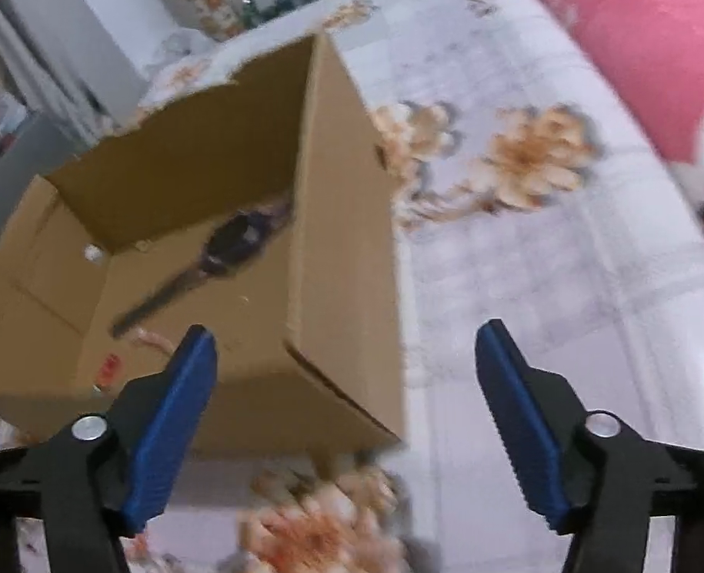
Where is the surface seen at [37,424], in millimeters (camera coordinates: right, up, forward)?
(-196, -95, 242)

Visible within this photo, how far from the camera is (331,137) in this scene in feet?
0.729

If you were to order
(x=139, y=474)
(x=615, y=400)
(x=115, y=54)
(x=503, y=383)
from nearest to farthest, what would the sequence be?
1. (x=139, y=474)
2. (x=503, y=383)
3. (x=615, y=400)
4. (x=115, y=54)

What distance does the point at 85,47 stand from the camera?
1504 mm

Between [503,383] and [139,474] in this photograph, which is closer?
[139,474]

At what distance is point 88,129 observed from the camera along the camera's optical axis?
170.6 cm

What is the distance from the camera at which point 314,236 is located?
17.4 cm

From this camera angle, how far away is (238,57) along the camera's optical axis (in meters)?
0.608

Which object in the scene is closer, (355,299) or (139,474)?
(139,474)

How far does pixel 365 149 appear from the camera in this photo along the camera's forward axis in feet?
0.919

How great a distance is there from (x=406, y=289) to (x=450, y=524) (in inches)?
5.29

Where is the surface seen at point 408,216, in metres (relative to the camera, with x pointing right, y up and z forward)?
(0.037, 0.045, 0.303)

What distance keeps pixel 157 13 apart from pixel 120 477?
7.387 ft

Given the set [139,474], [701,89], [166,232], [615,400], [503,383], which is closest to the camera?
[139,474]

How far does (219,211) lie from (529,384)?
0.353 meters

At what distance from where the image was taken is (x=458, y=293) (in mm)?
256

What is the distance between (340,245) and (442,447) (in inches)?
4.25

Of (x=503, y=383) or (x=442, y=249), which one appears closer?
(x=503, y=383)

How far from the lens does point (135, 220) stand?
0.403 m

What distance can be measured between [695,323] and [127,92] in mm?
2065

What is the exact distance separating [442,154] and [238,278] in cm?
17.1

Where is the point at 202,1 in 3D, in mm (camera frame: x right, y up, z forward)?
(-660, 1216, 1714)

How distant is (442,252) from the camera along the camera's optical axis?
275mm
